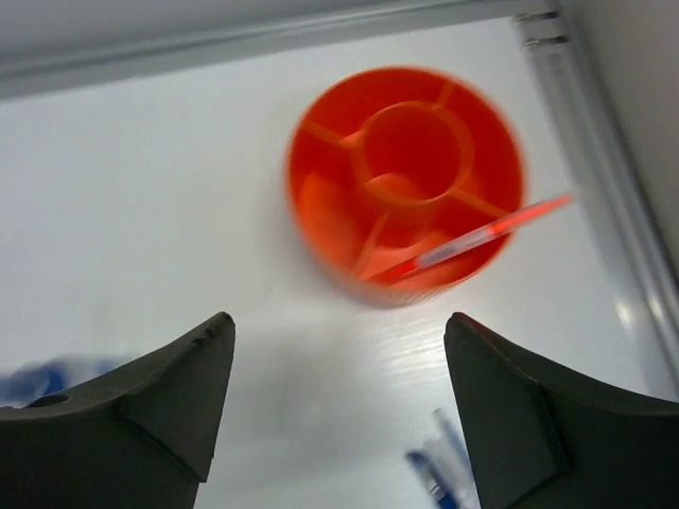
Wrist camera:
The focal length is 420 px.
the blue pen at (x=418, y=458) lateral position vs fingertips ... right: 5.5 centimetres
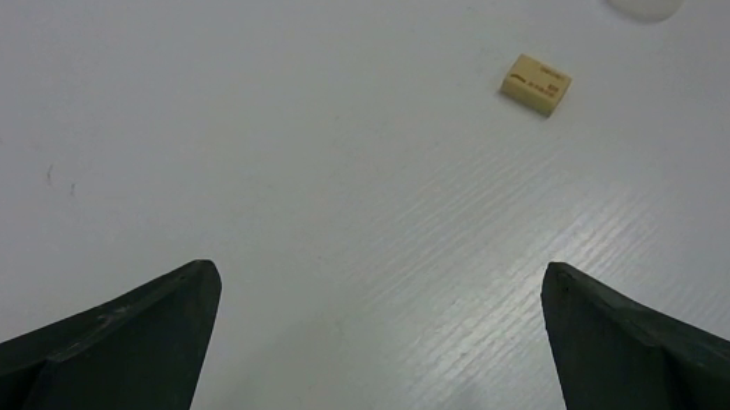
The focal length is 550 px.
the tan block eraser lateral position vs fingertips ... right: 7.9 centimetres
